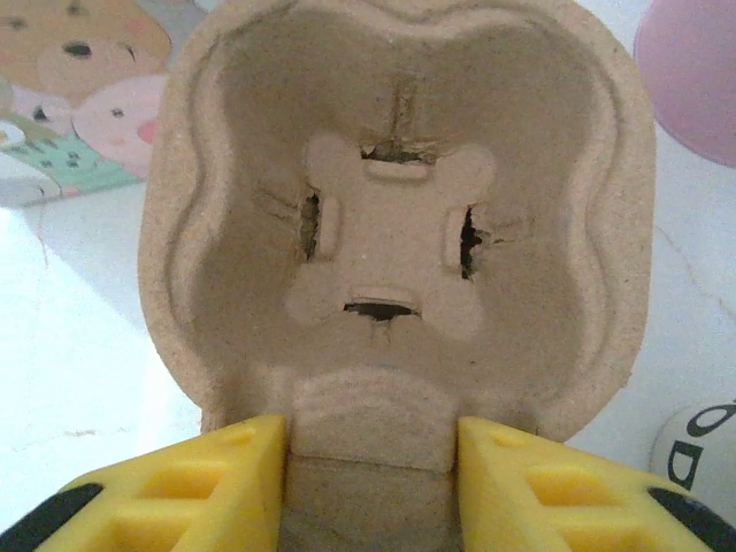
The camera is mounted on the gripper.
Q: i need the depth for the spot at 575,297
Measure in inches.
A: Maybe 3.6 inches.
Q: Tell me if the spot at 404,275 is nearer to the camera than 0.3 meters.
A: Yes.
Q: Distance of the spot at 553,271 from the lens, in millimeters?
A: I'd estimate 98 millimeters.
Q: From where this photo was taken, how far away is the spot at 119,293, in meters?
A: Maybe 0.207 meters.
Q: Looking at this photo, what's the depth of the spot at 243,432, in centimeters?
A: Roughly 8.1 centimeters.
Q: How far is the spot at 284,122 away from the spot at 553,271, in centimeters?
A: ~7.6 centimeters
